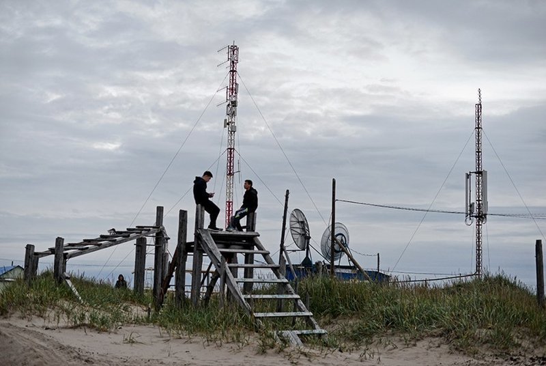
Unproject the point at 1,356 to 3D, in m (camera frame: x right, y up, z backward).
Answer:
(-3.98, -2.55, -9.33)

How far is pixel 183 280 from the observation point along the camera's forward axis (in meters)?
14.5

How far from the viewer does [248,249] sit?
14.8 metres

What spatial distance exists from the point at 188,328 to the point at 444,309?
207 inches

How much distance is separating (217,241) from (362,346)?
4217 mm

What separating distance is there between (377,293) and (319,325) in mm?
1532

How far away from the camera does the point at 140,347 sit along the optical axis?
1067cm

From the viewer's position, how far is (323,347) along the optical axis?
11250 mm

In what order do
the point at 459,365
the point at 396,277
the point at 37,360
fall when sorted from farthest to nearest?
the point at 396,277 → the point at 459,365 → the point at 37,360

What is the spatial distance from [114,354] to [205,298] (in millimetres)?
4019

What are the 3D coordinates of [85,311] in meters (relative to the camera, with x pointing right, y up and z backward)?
(-3.90, -2.66, -13.22)

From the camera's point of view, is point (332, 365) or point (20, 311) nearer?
point (332, 365)

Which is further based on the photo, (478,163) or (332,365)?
(478,163)

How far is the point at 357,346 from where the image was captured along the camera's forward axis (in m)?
12.2

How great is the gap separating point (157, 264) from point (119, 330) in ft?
27.3

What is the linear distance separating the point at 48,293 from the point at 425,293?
8.60 meters

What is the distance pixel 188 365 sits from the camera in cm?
969

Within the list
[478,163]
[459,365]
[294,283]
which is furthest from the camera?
[478,163]

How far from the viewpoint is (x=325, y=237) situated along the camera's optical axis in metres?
26.0

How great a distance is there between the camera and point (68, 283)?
16062 millimetres

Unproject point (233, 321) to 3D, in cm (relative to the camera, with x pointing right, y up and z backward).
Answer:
(-72, -256, -1170)

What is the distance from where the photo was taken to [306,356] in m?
10.3
